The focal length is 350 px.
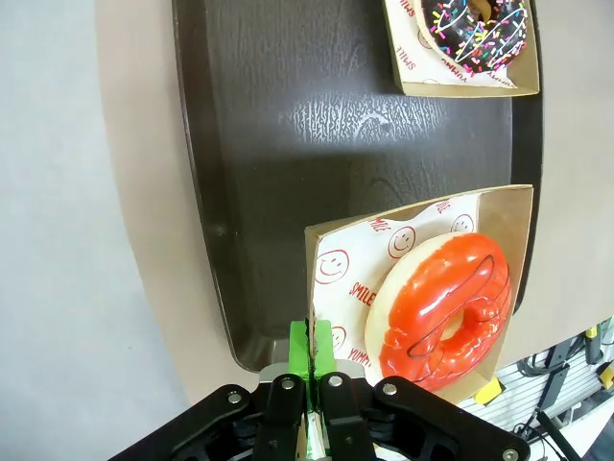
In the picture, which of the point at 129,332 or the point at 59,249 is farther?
the point at 129,332

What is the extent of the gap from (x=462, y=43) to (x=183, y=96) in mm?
193

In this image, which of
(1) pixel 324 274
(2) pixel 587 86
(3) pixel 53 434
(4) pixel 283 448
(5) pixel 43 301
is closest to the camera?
(4) pixel 283 448

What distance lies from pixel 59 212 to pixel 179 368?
1.100 metres

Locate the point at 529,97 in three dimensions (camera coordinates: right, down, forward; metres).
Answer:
(0.192, -0.118, 0.239)

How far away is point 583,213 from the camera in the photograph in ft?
1.021

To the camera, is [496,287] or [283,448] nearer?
[283,448]

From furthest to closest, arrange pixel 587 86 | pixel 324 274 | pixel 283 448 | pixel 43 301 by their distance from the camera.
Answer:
1. pixel 43 301
2. pixel 587 86
3. pixel 324 274
4. pixel 283 448

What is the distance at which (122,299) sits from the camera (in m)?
1.220

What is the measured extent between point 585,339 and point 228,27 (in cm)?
90.4

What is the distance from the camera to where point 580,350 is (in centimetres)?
62.4

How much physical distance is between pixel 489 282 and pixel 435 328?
1.52 inches

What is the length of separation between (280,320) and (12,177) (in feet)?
4.304

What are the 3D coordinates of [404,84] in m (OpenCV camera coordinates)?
(0.068, -0.105, 0.220)

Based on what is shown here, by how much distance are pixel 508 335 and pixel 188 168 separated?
1.278ft

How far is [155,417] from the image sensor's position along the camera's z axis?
149.7 centimetres

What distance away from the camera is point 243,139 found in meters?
0.244

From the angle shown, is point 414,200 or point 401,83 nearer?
point 401,83

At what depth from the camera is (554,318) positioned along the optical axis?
1.189 feet

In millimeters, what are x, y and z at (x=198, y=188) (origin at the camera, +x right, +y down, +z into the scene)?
(-73, -31, 226)

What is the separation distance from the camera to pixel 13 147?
872mm

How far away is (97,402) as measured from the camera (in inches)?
56.20

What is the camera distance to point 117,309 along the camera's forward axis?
123.9 centimetres
